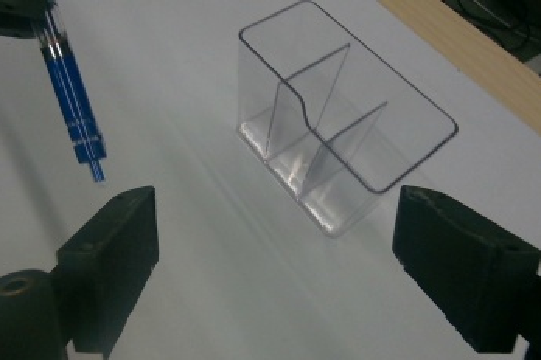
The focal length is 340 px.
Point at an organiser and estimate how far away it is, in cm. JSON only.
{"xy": [319, 145], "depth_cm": 19.6}
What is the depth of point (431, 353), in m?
0.227
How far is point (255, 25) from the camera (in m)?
0.210
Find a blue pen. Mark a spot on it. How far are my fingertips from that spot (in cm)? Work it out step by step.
Where the fingertips would meet: pixel (271, 205), depth ≈ 11.2 cm
Blue pen: pixel (86, 137), depth ≈ 13.5 cm
Forward = object depth - fingertip depth = 13.5 - 11.2 = 2.3 cm
Right of the fingertips ≈ -7.2 cm
Down from the fingertips ≈ -2.6 cm
Total distance = √(forward² + right² + down²) = √(2.3² + (-7.2)² + (-2.6)²) = 8.0 cm
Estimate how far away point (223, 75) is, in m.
0.322
